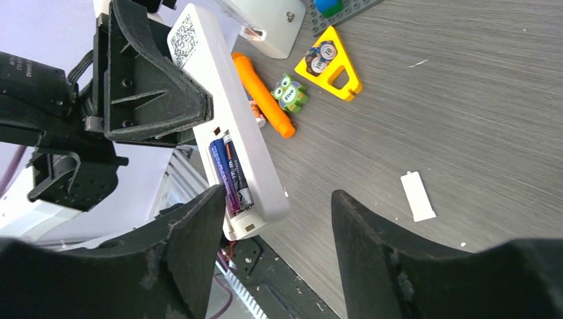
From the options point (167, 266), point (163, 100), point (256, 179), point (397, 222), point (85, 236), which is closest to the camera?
point (167, 266)

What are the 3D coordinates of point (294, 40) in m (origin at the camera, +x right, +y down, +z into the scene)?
(0.021, -0.228, 0.545)

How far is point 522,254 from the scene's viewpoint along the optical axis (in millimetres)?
35

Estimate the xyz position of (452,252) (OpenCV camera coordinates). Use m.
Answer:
(0.041, 0.022, 0.069)

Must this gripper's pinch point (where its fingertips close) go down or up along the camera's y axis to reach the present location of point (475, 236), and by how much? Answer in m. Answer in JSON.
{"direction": "down", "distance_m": 0.072}

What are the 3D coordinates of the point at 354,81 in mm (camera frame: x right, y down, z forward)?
(108, -120, 437)

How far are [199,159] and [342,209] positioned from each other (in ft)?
2.084

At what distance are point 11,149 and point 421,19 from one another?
2.442 ft

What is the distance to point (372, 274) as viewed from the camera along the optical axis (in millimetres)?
80

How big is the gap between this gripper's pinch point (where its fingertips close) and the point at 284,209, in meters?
0.010

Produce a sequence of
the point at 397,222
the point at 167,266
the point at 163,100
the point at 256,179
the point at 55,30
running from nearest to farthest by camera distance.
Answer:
the point at 167,266 → the point at 256,179 → the point at 163,100 → the point at 397,222 → the point at 55,30

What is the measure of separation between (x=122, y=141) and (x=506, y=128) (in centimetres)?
38.7

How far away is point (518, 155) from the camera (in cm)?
31.3

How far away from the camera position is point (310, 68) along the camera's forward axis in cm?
48.9

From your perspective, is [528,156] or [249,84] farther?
[249,84]

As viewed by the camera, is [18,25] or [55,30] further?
[55,30]

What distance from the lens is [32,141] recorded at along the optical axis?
0.253m

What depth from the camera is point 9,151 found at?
21.23 inches

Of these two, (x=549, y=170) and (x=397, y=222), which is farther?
(x=397, y=222)

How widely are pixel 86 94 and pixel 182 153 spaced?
0.528 metres

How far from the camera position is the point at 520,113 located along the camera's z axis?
316mm

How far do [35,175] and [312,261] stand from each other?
379 millimetres

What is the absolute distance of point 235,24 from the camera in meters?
0.691

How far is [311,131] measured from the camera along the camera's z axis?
0.498m

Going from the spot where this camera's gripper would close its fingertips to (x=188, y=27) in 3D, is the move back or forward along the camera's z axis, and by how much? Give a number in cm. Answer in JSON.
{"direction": "forward", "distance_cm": 2.9}

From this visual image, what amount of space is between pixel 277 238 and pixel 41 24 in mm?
552

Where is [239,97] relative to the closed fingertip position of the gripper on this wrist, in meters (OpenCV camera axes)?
(-0.022, -0.052, 0.012)
